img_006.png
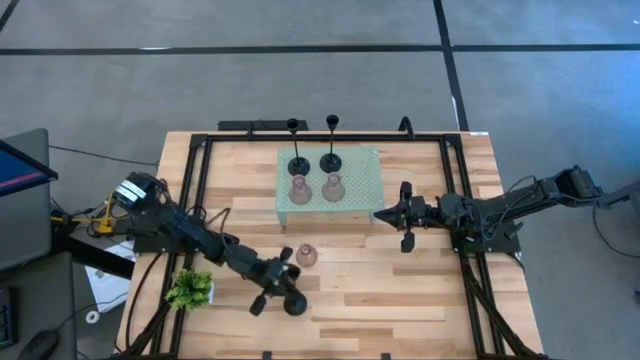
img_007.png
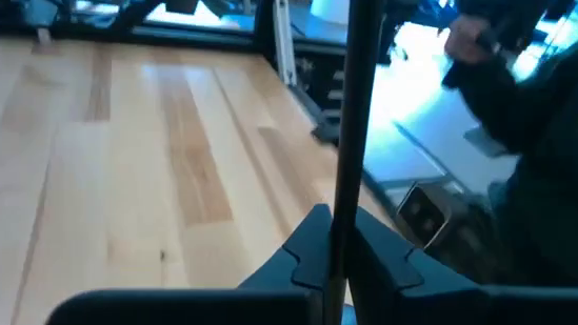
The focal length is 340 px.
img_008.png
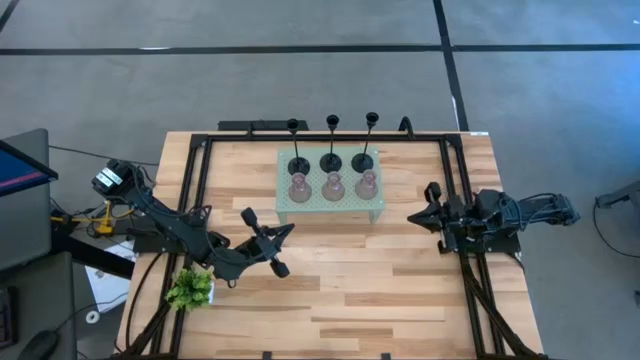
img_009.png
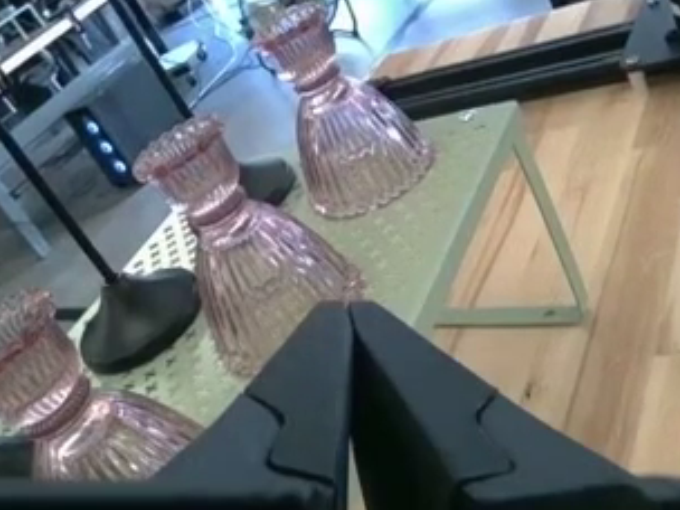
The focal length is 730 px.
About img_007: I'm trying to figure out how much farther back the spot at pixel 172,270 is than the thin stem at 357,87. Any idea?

Approximately 6.7 in.

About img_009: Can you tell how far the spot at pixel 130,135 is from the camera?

Estimated at 142.7 in.

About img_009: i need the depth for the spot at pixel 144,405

I'd say 9.4 in.

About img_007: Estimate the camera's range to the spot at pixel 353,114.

Maybe 3.0 in.

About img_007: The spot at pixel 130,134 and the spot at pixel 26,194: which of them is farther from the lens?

The spot at pixel 130,134 is farther.

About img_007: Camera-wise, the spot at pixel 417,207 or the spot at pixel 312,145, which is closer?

That would be the spot at pixel 417,207.

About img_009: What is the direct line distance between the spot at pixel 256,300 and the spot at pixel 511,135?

Approximately 6.5 in.

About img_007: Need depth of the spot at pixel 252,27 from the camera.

It's about 26.3 in away.

